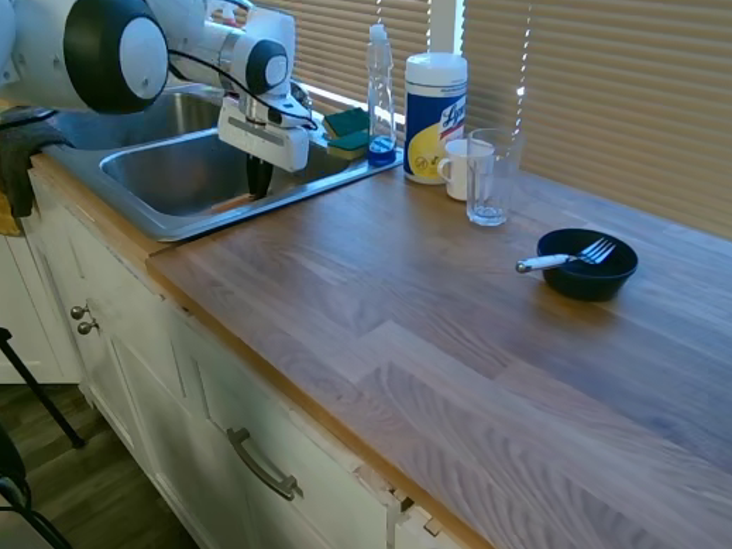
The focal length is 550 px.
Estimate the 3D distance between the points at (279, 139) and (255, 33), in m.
0.181
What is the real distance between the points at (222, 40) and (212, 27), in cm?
3.3
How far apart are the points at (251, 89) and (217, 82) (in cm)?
5.4
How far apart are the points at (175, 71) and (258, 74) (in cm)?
13.6
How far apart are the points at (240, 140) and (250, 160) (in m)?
0.039
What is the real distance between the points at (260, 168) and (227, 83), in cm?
20.3
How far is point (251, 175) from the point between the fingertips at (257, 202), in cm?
5.5
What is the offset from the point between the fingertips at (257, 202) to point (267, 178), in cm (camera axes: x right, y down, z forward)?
2.6, -4.1, -3.3
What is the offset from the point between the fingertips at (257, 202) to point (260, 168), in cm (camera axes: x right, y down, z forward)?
1.7, -5.6, -4.9
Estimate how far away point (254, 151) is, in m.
0.996
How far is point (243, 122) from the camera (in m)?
0.994
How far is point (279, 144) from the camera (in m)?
0.957
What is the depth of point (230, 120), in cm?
101.3
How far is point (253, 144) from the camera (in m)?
0.993
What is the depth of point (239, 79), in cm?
82.0
